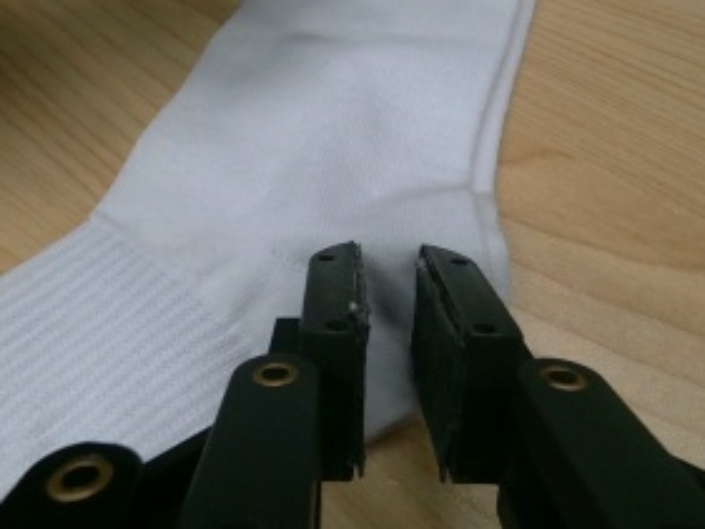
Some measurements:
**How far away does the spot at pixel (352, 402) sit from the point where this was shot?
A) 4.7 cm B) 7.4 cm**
B

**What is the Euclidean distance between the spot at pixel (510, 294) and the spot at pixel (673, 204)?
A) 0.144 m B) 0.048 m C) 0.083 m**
B

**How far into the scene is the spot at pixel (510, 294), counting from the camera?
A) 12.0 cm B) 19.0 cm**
A

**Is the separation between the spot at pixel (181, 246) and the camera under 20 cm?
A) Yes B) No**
A

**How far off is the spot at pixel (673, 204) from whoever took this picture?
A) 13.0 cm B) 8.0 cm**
A

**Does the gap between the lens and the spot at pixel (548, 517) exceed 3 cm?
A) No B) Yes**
B

